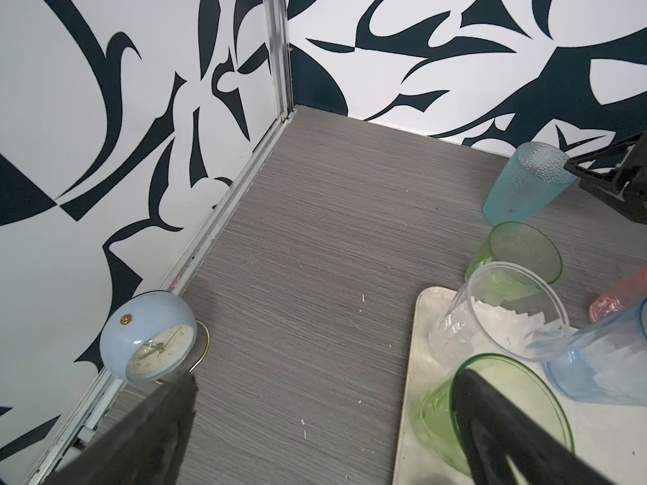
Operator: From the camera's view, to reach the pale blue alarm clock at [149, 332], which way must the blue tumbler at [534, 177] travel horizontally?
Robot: Left.
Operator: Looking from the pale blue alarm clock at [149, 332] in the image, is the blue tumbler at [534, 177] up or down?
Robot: Up.
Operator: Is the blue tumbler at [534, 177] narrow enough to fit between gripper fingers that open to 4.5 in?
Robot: Yes.
